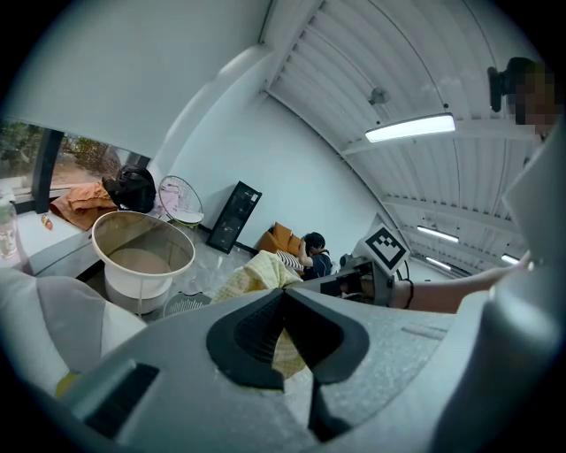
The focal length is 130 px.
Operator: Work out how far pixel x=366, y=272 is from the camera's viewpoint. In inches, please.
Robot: 6.3 in
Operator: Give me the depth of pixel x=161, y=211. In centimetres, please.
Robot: 88.1 cm
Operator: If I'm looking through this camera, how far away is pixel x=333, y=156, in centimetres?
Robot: 266.2 cm
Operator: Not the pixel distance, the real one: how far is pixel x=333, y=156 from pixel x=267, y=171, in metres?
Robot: 1.540 m
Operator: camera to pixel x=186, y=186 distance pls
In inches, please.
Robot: 49.9 in
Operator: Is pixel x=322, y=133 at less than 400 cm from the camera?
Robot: yes
